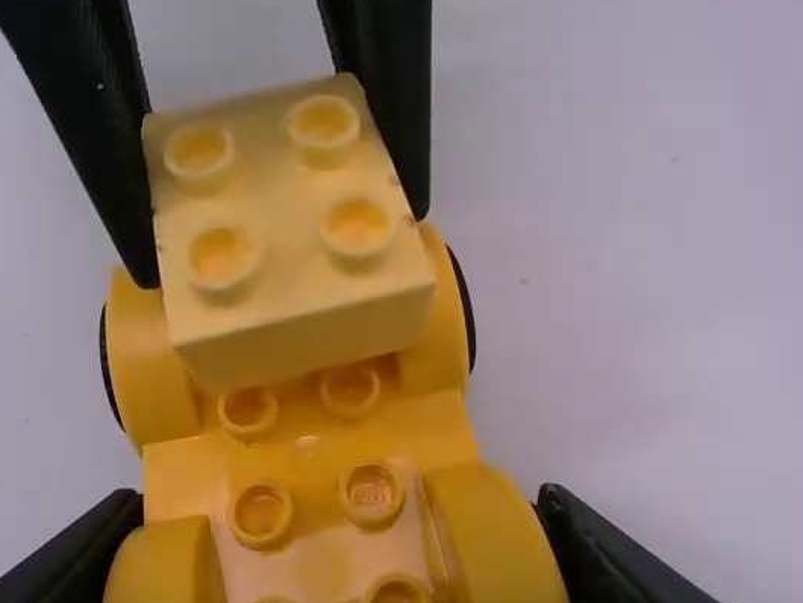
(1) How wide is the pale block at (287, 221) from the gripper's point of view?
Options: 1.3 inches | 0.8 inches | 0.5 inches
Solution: 1.3 inches
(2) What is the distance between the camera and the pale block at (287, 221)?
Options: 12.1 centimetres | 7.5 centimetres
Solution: 7.5 centimetres
